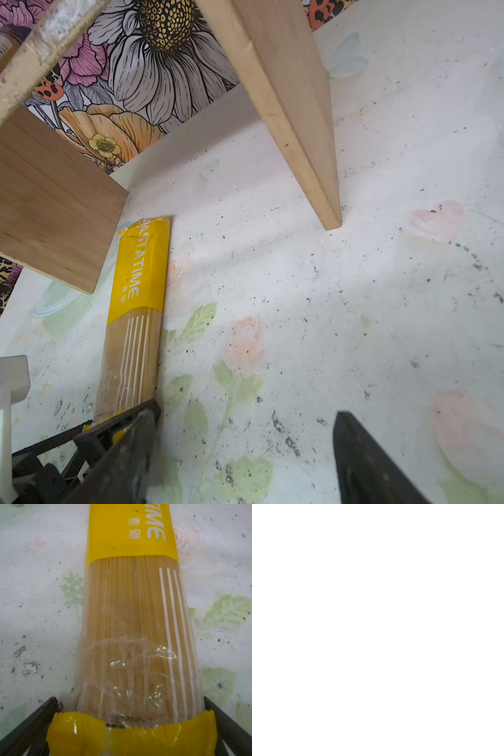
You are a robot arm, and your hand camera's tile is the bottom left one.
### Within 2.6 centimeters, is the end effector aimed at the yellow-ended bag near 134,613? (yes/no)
no

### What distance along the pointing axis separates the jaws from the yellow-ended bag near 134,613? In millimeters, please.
21 millimeters

